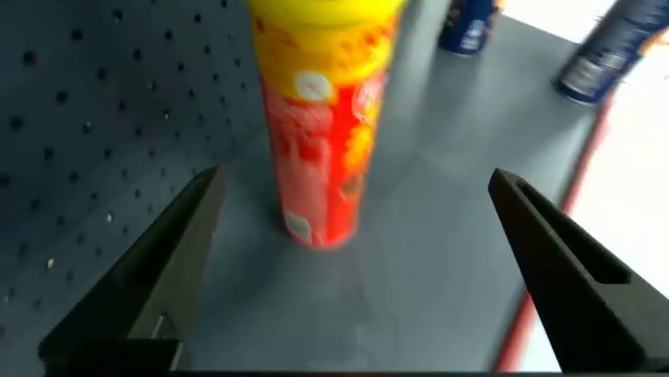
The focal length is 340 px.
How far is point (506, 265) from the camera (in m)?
0.29
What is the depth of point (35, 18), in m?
0.17
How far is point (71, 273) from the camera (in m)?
0.27
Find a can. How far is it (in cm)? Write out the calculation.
Position in the image: (630, 30)
Endpoints: (594, 29), (635, 63)
Apparent size = √((635 − 594)² + (63 − 29)²) = 53 px
Actual size ≈ 5.6 cm
Depth = focal length × actual size / apparent size = 340 × 5.6 / 53 = 35.9 cm
